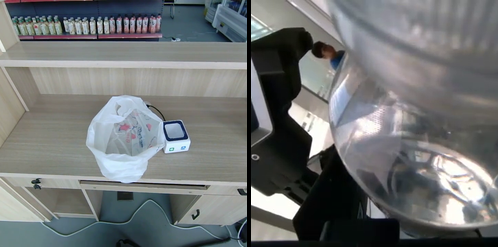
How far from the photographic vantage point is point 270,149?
0.289 m

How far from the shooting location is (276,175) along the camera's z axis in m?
0.310

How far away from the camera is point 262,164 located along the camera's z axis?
11.73 inches

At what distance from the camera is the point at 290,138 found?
11.85 inches

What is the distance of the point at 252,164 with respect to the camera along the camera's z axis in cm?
29.4

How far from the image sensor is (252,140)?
27.7 cm

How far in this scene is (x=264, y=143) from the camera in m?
0.281

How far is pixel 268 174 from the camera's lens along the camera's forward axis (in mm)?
307
